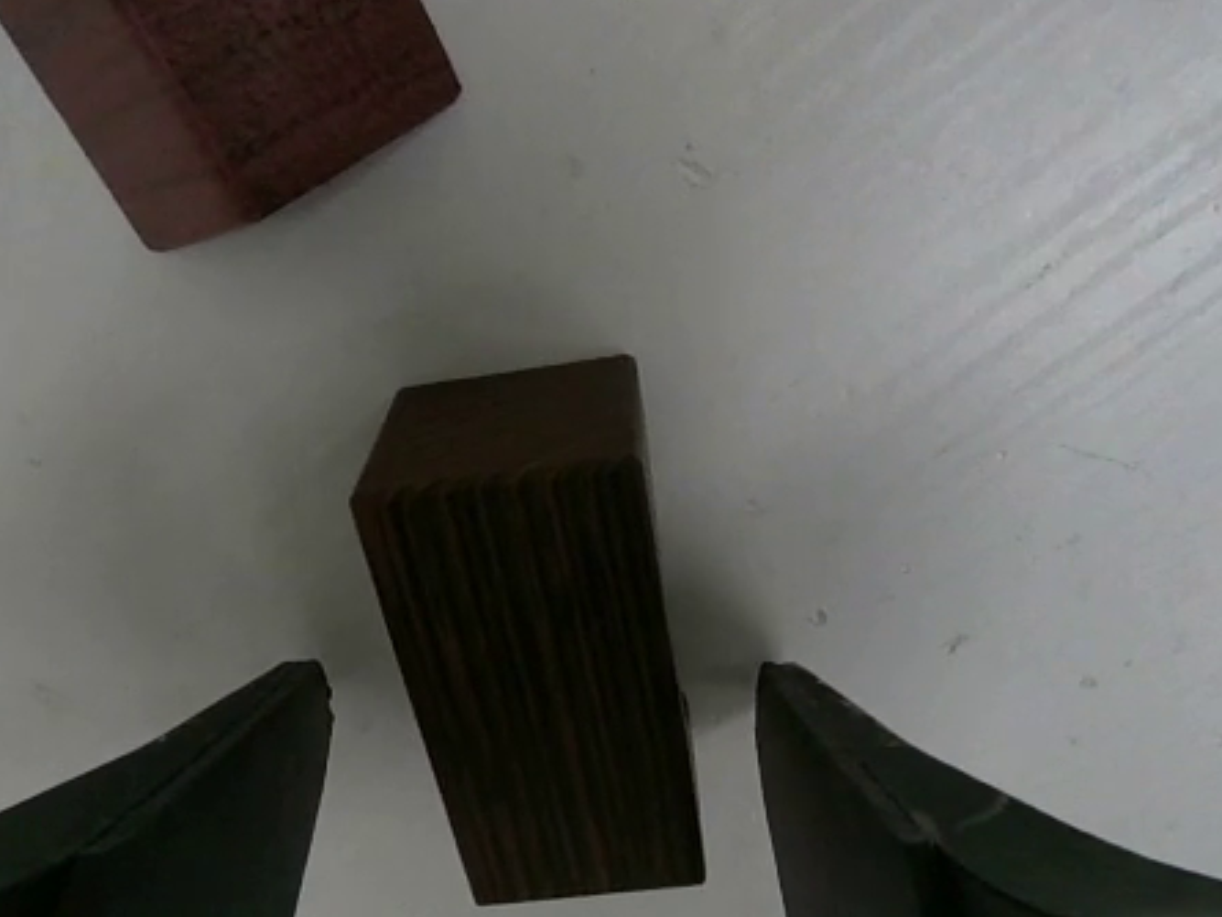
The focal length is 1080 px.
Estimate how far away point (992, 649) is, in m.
0.148
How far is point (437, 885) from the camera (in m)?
0.176
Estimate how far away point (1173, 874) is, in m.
0.077
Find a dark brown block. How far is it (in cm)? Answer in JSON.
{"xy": [503, 512], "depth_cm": 10.6}
